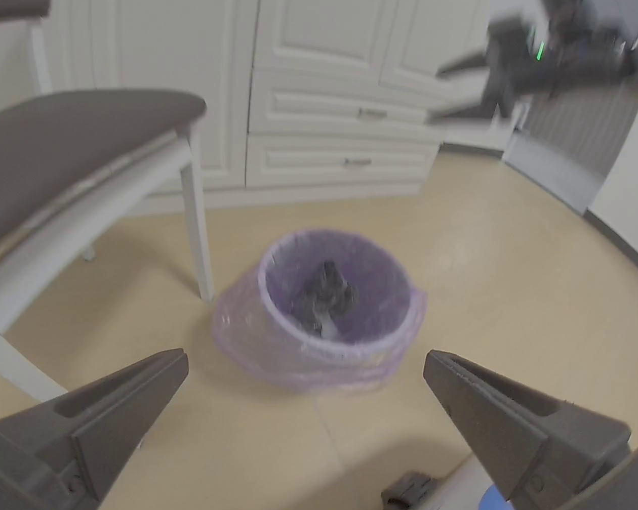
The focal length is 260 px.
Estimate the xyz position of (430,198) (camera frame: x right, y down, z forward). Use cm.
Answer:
(53.1, -26.0, 117.4)

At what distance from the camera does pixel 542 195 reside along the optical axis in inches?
66.12

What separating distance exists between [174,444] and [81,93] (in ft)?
1.94

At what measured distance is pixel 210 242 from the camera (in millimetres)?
712

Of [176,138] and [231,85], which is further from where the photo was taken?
[231,85]

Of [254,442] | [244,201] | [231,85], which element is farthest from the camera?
[244,201]

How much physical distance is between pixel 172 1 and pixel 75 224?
1.928 ft

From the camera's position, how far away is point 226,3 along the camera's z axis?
0.42 metres

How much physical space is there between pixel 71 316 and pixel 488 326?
1.05m

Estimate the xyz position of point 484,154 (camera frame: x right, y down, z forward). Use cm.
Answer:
(153.3, -88.4, 206.9)

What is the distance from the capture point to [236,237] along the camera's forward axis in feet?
2.46

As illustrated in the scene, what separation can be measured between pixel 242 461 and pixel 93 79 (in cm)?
85.6

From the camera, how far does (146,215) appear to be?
0.73m

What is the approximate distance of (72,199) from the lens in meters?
0.15

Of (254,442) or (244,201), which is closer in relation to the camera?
(254,442)

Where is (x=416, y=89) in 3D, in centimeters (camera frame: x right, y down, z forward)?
(34.8, -56.3, 77.3)

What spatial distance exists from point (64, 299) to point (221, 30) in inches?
29.63

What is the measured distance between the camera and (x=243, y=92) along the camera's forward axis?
59.2cm

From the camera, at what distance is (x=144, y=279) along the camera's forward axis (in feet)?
1.88

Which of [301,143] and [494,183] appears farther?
[494,183]

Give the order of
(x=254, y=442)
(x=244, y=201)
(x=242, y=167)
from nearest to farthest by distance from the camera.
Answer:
(x=254, y=442) → (x=242, y=167) → (x=244, y=201)

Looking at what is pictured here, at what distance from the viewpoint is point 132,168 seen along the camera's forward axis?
8.75 inches

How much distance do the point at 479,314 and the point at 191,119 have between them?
815mm
